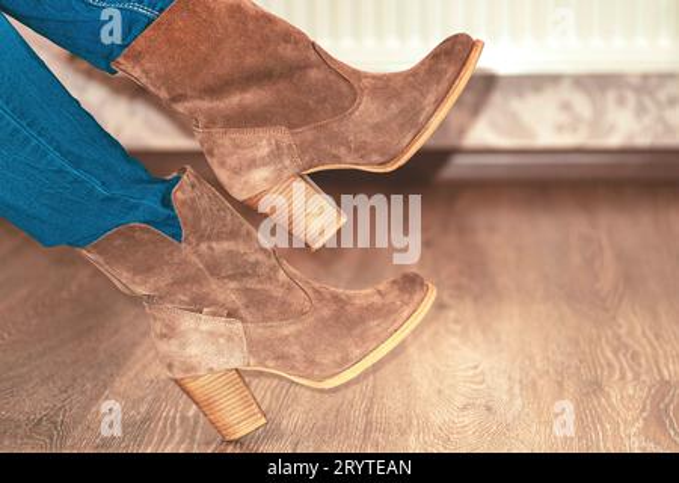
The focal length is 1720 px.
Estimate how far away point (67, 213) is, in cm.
144.5
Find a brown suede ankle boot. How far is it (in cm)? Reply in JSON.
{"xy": [249, 308], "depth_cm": 152.4}
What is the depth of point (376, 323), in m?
1.548
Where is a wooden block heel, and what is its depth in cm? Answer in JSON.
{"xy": [302, 210], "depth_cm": 149.2}
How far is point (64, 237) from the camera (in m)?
1.467
